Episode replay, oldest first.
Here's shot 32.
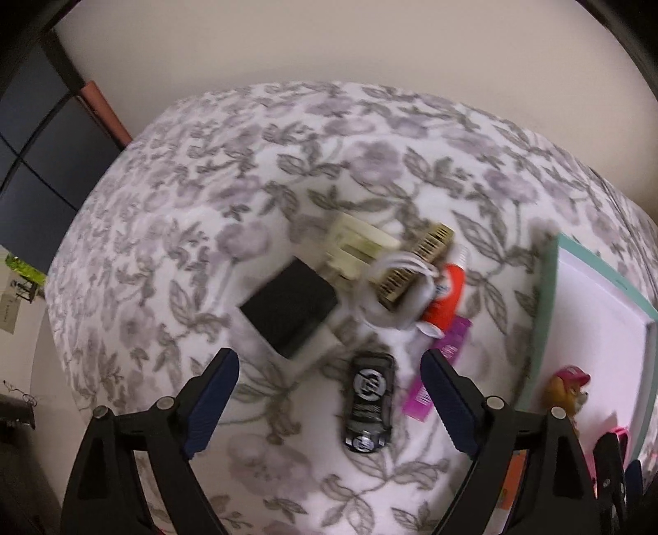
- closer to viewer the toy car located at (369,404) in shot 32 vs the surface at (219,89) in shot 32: toy car located at (369,404) in shot 32
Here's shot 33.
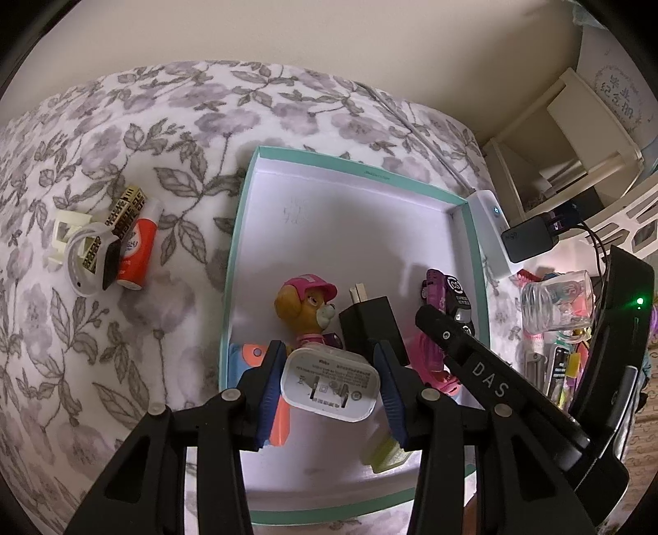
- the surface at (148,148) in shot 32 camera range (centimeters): 41.1
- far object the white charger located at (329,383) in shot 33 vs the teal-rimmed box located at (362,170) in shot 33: teal-rimmed box
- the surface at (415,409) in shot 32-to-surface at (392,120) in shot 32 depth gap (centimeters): 12.1
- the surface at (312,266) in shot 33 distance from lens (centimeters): 19.8
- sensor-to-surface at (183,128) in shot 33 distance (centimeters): 19.6
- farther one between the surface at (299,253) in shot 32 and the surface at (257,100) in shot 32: surface at (257,100) in shot 32
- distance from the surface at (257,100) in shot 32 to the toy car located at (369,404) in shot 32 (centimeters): 49.2
